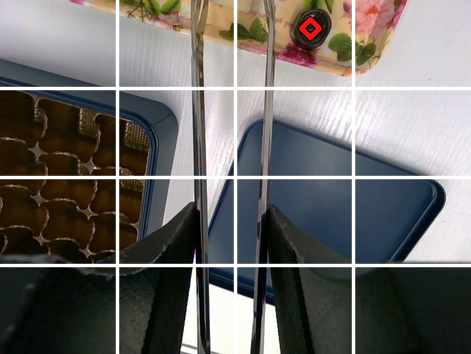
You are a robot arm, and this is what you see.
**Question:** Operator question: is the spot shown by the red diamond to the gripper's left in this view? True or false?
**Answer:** false

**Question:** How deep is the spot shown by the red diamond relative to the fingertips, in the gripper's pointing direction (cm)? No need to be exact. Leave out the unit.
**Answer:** 13

